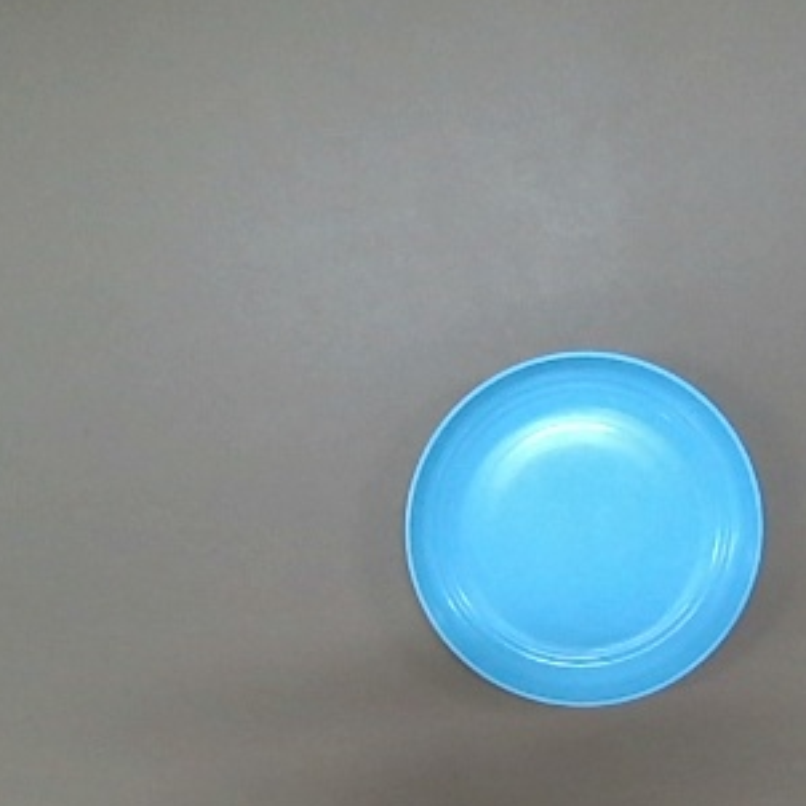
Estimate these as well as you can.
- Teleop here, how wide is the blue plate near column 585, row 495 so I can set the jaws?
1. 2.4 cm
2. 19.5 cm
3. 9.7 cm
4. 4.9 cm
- 2. 19.5 cm
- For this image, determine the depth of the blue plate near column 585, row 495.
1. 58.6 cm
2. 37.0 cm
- 1. 58.6 cm
